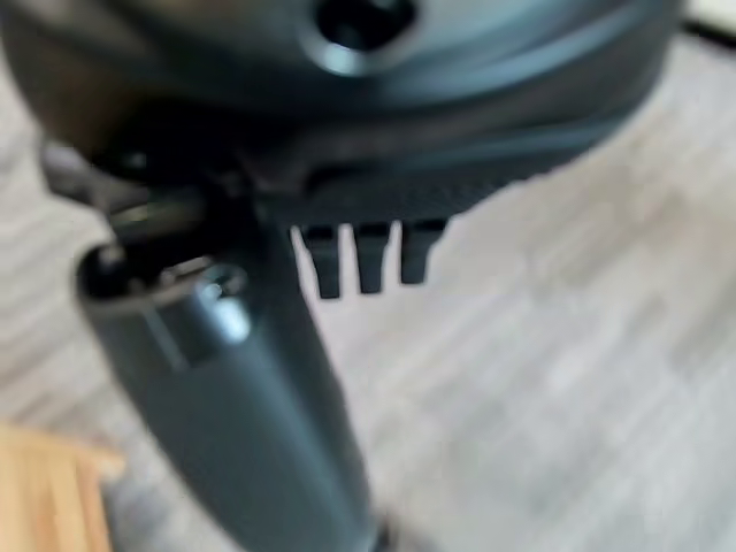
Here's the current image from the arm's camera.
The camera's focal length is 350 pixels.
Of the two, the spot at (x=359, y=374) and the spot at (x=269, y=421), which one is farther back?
the spot at (x=359, y=374)
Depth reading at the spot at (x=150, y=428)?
7.0 cm
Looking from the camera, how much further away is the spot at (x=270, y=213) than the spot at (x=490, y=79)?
2.1 cm
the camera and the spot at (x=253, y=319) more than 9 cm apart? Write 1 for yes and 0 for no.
0
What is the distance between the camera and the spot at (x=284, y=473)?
8.5 cm
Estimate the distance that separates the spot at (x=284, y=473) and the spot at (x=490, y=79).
9.0 cm
